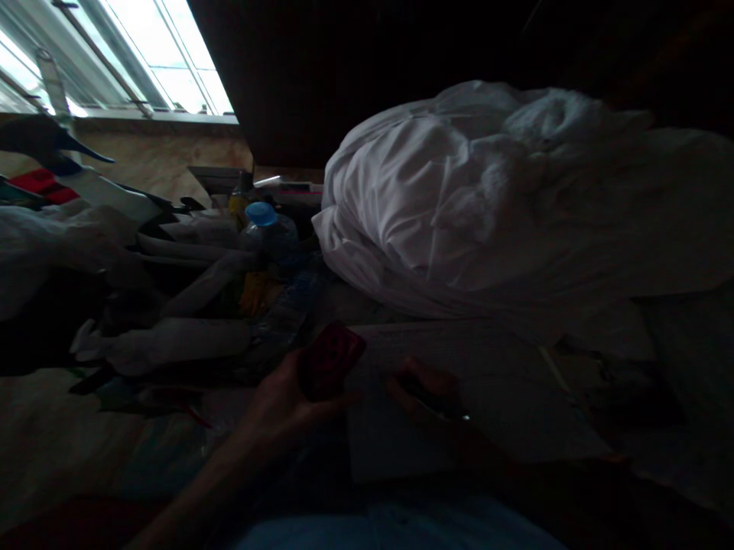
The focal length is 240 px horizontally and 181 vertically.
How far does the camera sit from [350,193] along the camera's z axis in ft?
0.922

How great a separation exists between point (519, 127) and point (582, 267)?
0.177 metres

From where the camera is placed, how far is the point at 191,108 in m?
4.548

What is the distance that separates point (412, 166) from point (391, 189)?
3.2 centimetres

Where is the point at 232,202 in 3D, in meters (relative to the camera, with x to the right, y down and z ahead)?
(-0.203, -0.145, 0.348)

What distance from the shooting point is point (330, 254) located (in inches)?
12.96

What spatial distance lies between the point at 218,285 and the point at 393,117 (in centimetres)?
38.7

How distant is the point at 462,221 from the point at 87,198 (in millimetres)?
496

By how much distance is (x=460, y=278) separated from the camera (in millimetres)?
225

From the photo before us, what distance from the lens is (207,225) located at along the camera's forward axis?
354 mm

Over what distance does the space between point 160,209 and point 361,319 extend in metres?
0.416

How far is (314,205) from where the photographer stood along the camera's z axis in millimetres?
439

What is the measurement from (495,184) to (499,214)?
0.029 metres

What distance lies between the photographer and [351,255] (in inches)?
12.41

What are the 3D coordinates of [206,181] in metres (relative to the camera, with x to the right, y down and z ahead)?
(-0.279, -0.215, 0.397)

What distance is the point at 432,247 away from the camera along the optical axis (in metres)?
0.208

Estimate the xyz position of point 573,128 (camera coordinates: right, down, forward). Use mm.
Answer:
(152, -145, 192)

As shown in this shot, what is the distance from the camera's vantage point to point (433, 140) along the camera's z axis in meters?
0.222
